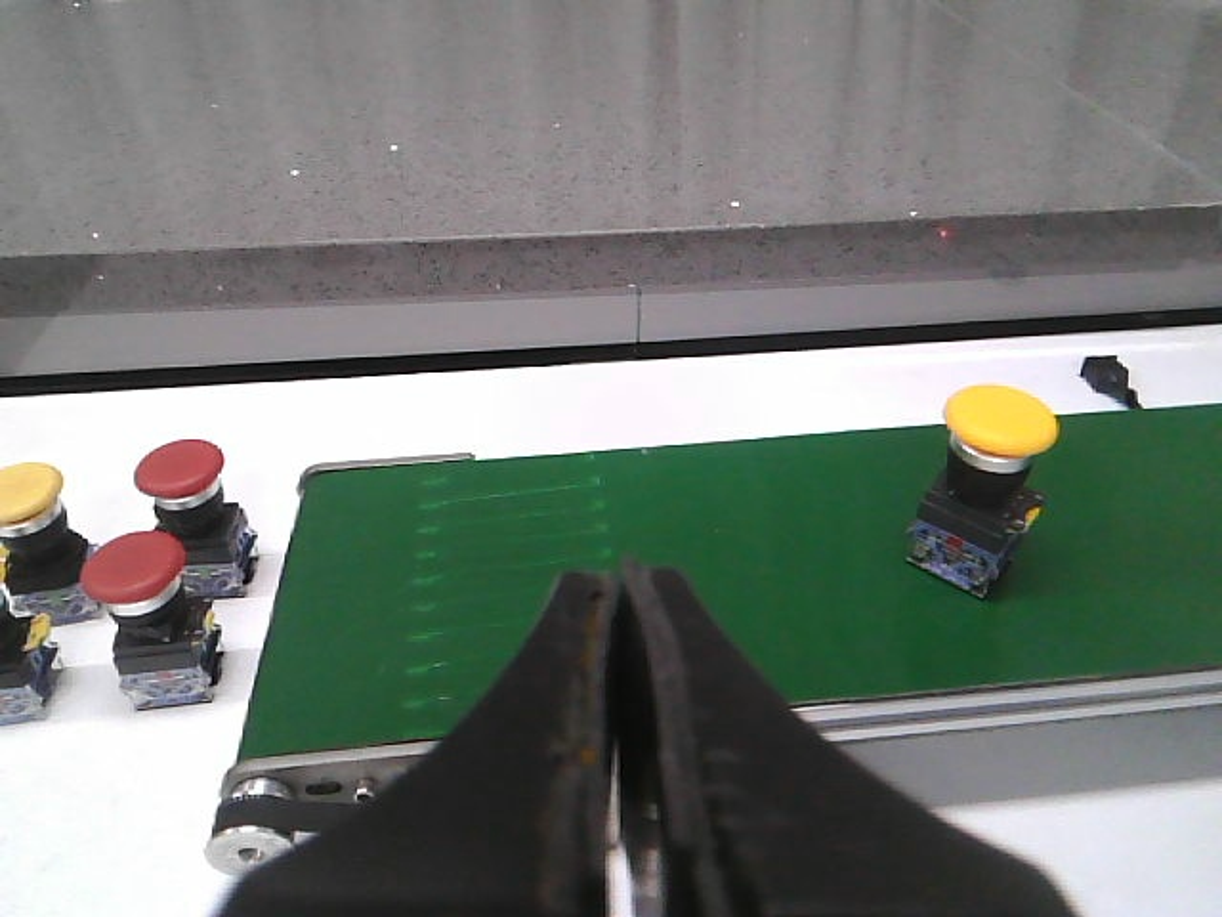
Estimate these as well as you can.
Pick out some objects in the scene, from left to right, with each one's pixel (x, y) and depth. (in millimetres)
- small black object: [27, 669], 393 mm
- green board: [403, 593], 371 mm
- small black object: [625, 700], 110 mm
- small black object: [1106, 375], 594 mm

